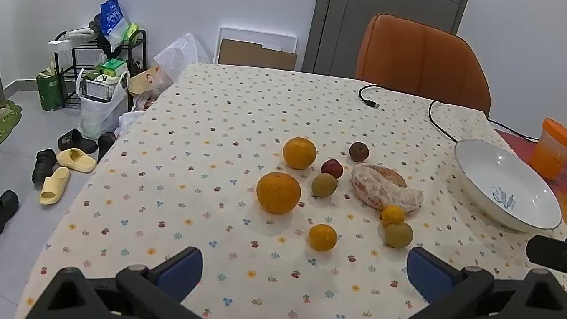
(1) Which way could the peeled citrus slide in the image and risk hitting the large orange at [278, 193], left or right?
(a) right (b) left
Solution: b
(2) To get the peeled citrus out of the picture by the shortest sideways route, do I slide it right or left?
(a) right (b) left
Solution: a
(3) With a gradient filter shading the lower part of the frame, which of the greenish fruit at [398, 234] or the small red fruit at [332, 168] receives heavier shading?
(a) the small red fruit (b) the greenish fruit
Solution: b
